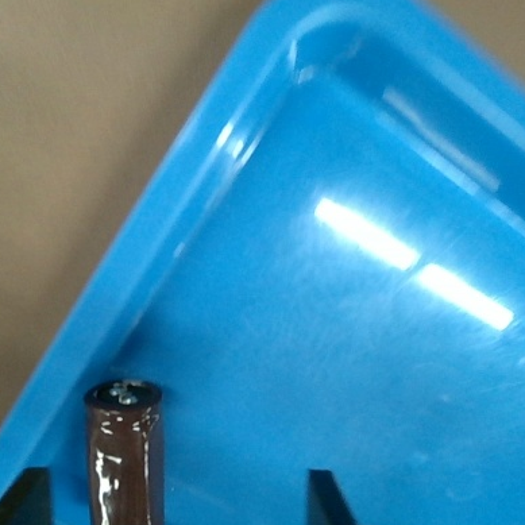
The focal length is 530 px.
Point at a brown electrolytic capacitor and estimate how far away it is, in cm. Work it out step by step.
Location: (123, 409)
Endpoints: (88, 467), (163, 464)
Size in pixels = sqrt((163 - 88)**2 + (467 - 464)**2) = 75 px
Physical size ~ 2.6 cm
Distance = focal length * physical size / size in pixels = 530 * 2.6 / 75 = 18.4 cm
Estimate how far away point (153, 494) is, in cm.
18.2
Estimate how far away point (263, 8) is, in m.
0.151
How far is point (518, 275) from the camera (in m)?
0.214
